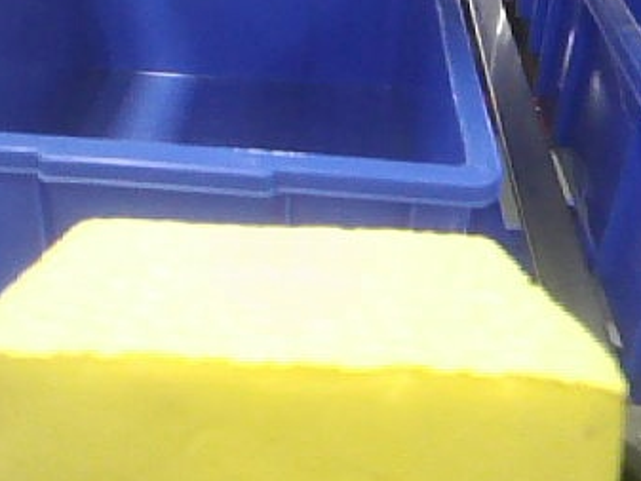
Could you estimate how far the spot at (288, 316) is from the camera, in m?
0.081 m
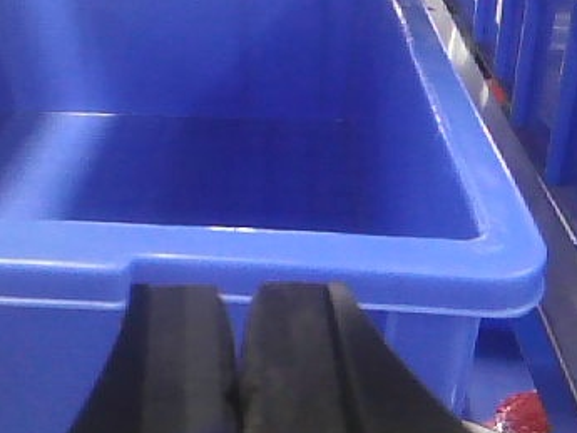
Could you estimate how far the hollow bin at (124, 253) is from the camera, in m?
0.229 m
